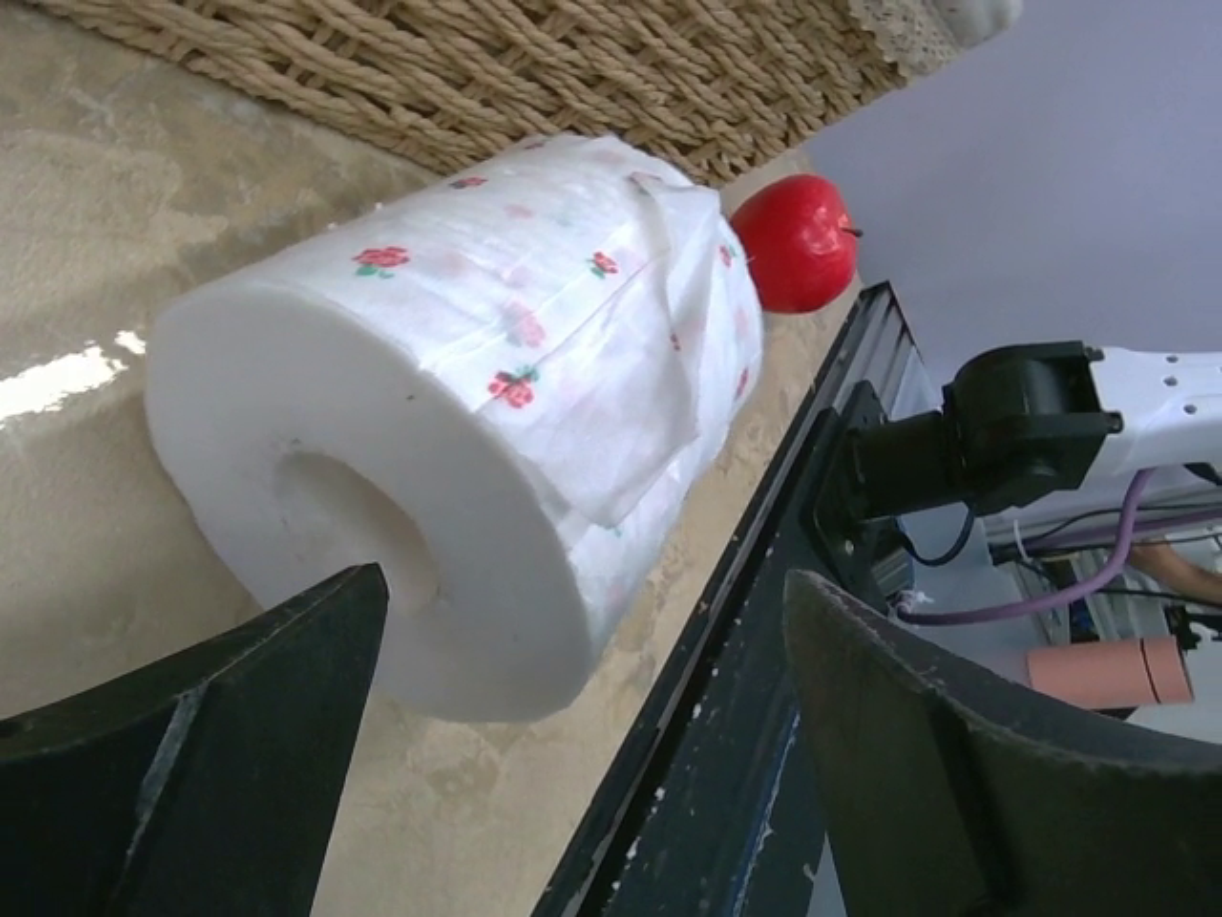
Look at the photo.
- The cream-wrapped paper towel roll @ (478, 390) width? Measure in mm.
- Just about 100 millimetres.
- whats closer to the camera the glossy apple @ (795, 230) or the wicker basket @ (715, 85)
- That's the wicker basket.
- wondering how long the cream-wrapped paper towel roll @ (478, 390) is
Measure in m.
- 0.149 metres end to end.
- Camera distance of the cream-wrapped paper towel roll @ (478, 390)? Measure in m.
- It's 0.120 metres away.
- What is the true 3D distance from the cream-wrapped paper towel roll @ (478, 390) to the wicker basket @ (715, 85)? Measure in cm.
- 19.0 centimetres or so.
